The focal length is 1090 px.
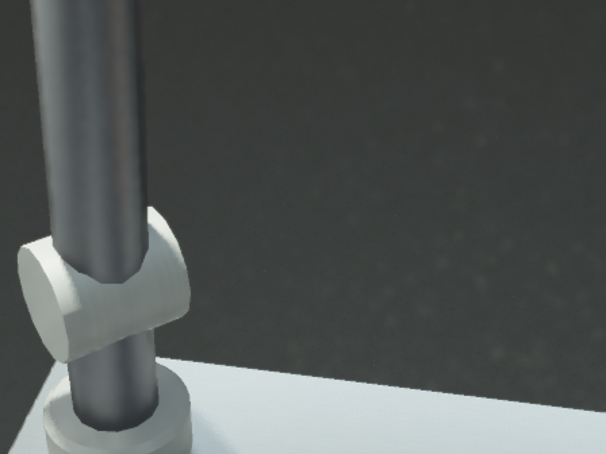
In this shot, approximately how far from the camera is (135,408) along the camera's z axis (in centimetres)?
55.4

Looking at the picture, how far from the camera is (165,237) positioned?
1.705 ft

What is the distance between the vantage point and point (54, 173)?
1.532ft

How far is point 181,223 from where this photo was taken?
6.328ft

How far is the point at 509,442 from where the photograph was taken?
60.6 centimetres

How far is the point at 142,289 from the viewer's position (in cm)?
51.0
